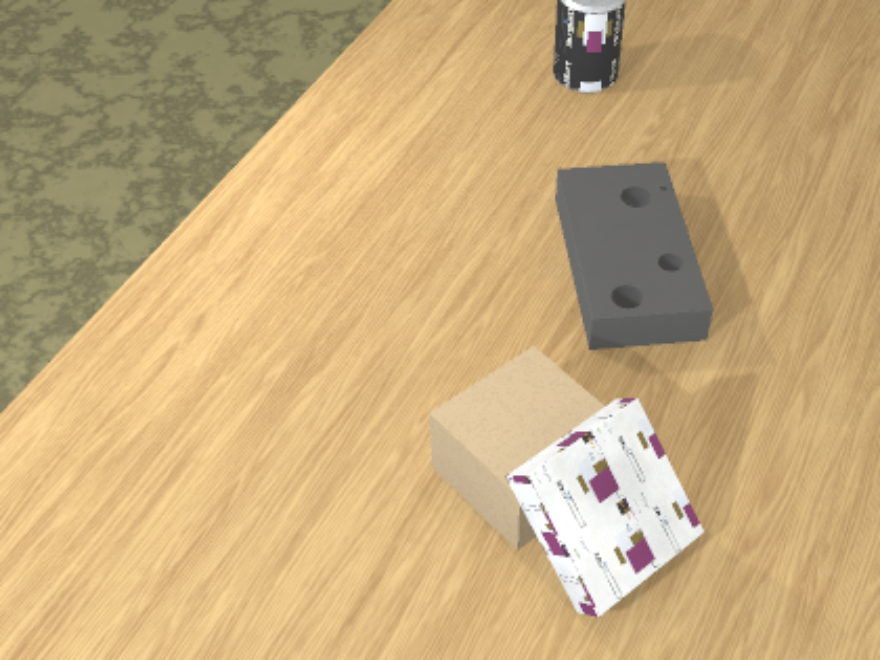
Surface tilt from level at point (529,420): 0°
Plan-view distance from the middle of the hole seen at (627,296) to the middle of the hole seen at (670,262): 63 mm
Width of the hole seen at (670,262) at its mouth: 24 mm
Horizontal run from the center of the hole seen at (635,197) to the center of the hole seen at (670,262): 95 mm
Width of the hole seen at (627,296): 29 mm
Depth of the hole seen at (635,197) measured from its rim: 13 mm
